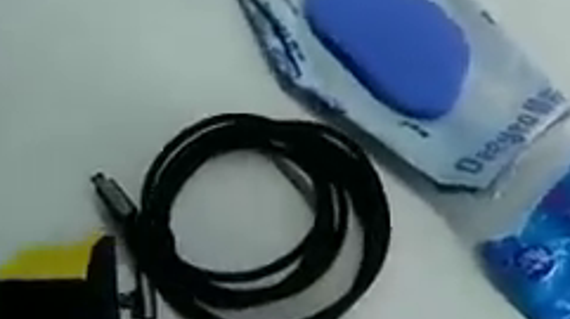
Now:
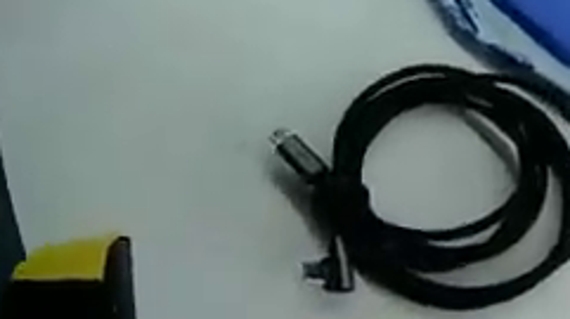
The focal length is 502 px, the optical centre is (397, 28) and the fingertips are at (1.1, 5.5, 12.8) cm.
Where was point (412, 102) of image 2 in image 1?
[222, 148]
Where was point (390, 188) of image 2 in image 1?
[192, 232]
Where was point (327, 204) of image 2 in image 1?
[135, 243]
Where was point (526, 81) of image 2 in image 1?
[335, 127]
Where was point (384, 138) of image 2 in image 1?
[195, 181]
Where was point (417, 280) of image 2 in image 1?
[214, 317]
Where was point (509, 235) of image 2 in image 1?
[302, 278]
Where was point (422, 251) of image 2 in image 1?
[218, 291]
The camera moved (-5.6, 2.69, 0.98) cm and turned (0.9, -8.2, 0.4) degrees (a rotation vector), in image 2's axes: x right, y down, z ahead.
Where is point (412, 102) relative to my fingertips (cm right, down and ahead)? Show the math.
Same point in image 1: (222, 148)
Lens distortion: too large to triangulate
Estimated depth ≈ 21.8 cm
Right of the camera = (x − centre x) × depth ÷ focal length = (412 − 397) × 21.8 ÷ 502 = 0.7 cm
Down from the camera = (y − centre y) × depth ÷ focal length = (102 − 28) × 21.8 ÷ 502 = 3.2 cm
From the fingertips = (right, down, depth) − fingertips = (0.7, 3.2, 21.8) − (1.1, 5.5, 12.8) = (-0.4, -2.3, 9.0) cm
If I closed now, would that point be between the fingertips? no
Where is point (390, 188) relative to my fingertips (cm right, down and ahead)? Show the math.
Same point in image 1: (192, 232)
Lens distortion: too large to triangulate
Estimated depth ≈ 19.6 cm
Right of the camera ≈ -0.3 cm
Down from the camera ≈ 6.5 cm
From the fingertips = (right, down, depth) − fingertips = (-0.3, 6.5, 19.6) − (1.1, 5.5, 12.8) = (-1.4, 1.0, 6.8) cm
If I closed now, would that point be between the fingertips? no
